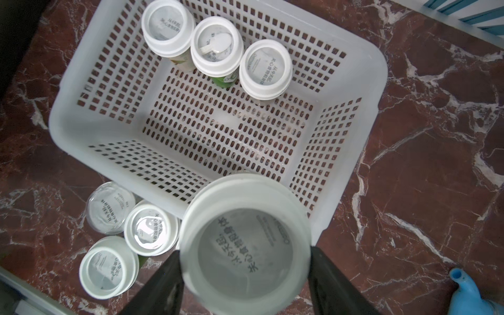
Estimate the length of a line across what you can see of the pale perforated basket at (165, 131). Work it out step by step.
Real span ≈ 35.8 cm
Edge pixels: (80, 41), (355, 164)
Span in the image = sqrt((355 - 80)^2 + (164 - 41)^2) = 301 px
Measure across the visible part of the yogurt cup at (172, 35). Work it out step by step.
Real span ≈ 6.1 cm
Edge pixels: (144, 36), (190, 35)
Span in the image = sqrt((190 - 144)^2 + (36 - 35)^2) = 46 px
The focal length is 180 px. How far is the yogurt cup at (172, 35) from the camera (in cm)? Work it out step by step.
Distance = focal length * real span / span in the image = 180 * 6.1 / 46 = 23.9 cm
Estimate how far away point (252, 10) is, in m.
0.231
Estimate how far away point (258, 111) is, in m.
0.307
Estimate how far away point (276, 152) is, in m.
0.301
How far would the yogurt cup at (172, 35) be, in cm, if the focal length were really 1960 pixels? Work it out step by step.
Distance = focal length * real span / span in the image = 1960 * 6.1 / 46 = 259.9 cm
